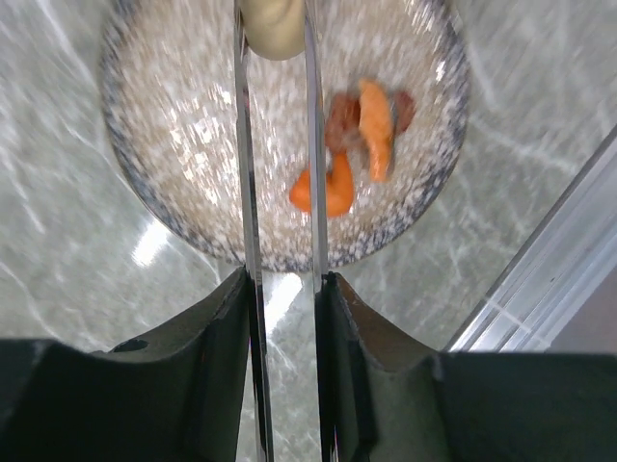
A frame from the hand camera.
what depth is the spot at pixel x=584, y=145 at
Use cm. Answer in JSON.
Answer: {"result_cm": 33.6}
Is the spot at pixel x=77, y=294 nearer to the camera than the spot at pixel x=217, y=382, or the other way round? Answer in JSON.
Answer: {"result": "spot at pixel x=217, y=382"}
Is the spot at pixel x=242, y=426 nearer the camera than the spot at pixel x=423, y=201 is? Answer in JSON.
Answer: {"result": false}
